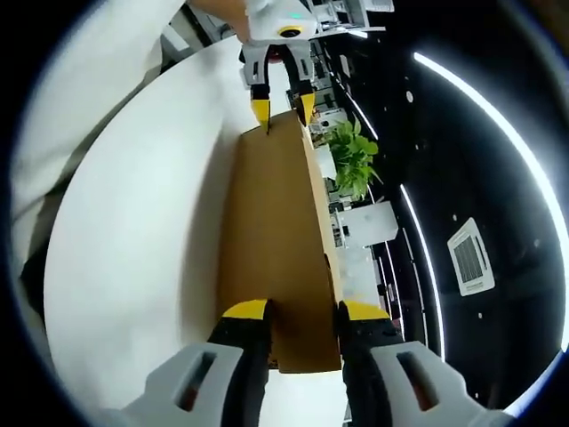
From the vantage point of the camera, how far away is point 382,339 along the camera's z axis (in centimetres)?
6.1

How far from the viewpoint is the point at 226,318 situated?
0.269ft

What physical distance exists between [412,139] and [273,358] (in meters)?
3.636

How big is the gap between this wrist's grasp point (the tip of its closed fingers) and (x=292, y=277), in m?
0.019

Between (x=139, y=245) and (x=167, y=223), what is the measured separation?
0.122 feet

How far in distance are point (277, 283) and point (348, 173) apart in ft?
2.411

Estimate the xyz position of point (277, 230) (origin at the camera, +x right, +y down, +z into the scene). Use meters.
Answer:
(-0.016, 0.011, 0.154)

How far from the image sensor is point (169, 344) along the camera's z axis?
0.275 feet

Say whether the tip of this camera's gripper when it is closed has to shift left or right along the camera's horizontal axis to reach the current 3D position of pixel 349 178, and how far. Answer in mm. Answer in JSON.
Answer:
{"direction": "right", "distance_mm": 220}

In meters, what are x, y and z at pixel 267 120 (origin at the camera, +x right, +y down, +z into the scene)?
(-0.043, -0.135, 0.235)

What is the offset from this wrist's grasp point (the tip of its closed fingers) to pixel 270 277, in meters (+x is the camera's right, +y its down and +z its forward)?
(-0.032, -0.010, 0.008)

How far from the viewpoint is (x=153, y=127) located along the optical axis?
0.127m

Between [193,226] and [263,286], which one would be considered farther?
[193,226]

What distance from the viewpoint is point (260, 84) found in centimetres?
20.1

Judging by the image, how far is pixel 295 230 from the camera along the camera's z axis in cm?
14.8

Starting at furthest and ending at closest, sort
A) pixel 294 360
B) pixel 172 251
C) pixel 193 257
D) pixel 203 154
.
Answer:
pixel 203 154 → pixel 193 257 → pixel 172 251 → pixel 294 360

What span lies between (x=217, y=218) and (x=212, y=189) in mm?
36

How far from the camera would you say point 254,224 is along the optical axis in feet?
0.547

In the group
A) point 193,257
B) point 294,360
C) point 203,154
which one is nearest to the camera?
point 294,360

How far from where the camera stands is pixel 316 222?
144 mm

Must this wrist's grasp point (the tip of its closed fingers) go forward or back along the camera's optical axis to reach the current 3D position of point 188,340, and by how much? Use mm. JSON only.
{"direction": "back", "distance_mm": 26}

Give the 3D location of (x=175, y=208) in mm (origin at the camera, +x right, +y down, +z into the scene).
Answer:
(-111, -8, 144)

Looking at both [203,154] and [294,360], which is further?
[203,154]

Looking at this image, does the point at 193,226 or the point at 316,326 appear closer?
the point at 316,326

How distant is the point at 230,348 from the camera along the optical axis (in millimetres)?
57

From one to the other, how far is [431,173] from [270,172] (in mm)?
3306

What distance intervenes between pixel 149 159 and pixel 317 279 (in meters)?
0.172
